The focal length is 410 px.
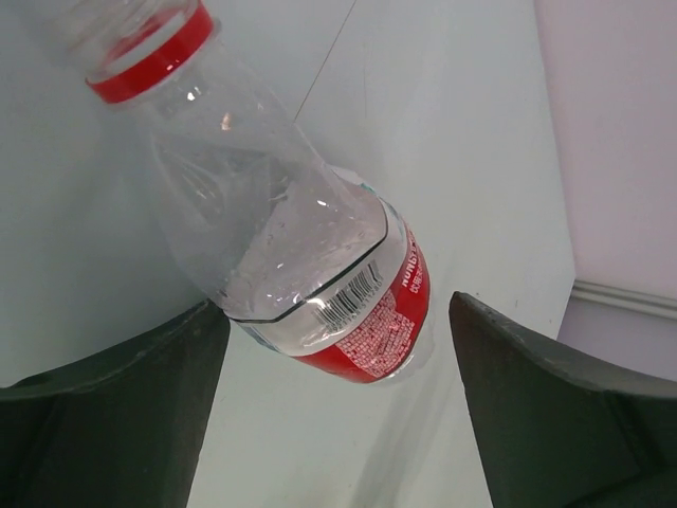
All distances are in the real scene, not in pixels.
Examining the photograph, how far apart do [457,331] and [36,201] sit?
0.13 metres

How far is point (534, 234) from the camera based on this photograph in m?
0.45

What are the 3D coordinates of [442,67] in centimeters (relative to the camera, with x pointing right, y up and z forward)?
(6.0, 11.3, 24.5)

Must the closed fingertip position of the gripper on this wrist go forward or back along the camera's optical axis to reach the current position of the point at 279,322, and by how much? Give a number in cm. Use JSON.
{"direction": "back", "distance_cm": 2.3}

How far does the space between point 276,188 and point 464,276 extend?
234 mm

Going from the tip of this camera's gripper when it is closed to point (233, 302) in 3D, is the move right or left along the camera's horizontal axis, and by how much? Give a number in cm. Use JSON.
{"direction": "left", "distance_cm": 3.2}

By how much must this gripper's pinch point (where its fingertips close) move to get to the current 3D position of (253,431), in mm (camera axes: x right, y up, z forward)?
(-37, -58, 28)

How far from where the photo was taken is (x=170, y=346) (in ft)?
0.34

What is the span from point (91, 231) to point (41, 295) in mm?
21

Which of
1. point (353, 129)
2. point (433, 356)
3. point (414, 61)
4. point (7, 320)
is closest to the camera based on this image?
point (7, 320)

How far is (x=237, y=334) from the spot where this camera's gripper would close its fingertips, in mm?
43

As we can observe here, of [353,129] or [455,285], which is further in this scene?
[455,285]

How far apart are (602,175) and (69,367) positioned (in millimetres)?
551

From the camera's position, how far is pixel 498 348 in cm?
10.4

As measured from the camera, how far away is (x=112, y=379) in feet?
0.26

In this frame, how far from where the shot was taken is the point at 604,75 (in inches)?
14.78

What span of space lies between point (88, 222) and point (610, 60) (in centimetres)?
42.7

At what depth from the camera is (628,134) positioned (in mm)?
418

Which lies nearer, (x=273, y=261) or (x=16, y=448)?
(x=16, y=448)

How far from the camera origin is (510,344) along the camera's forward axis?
100 mm

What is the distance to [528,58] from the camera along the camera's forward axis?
34.4 centimetres

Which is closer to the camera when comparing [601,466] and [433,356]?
[601,466]

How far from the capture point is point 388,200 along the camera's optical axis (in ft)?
0.74

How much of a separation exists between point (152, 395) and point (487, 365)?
8.5 centimetres

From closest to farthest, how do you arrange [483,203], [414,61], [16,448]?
[16,448]
[414,61]
[483,203]

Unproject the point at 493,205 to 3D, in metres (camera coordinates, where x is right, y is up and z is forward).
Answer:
(0.126, 0.043, 0.344)

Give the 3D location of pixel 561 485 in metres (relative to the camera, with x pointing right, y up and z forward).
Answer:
(0.041, -0.043, 0.077)
